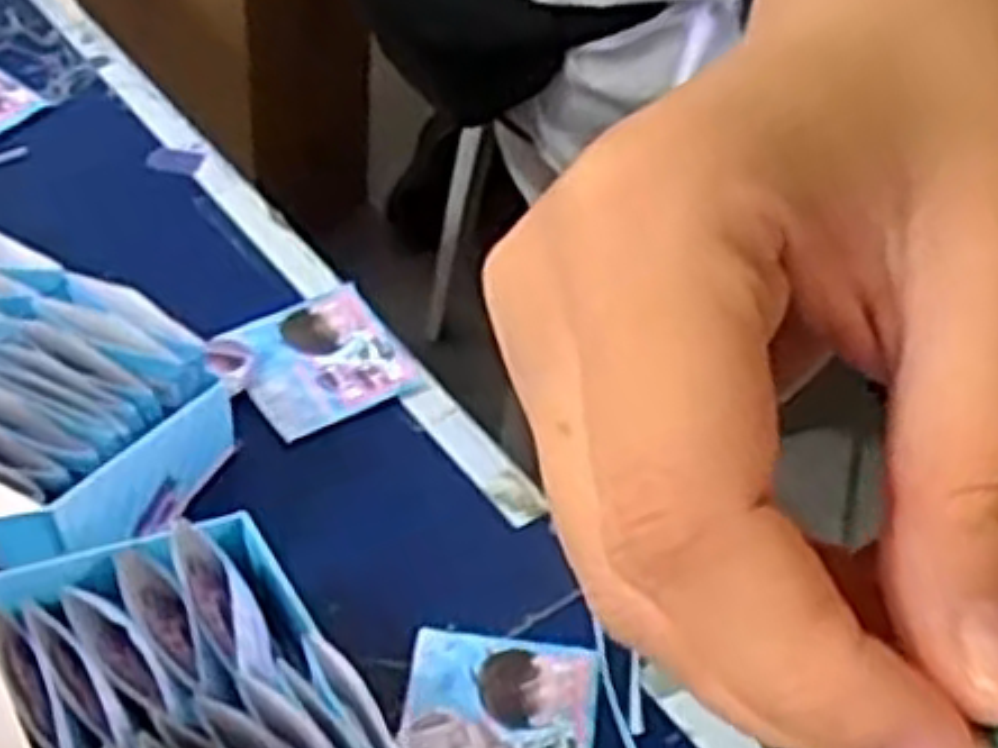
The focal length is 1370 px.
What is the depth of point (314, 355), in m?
0.590
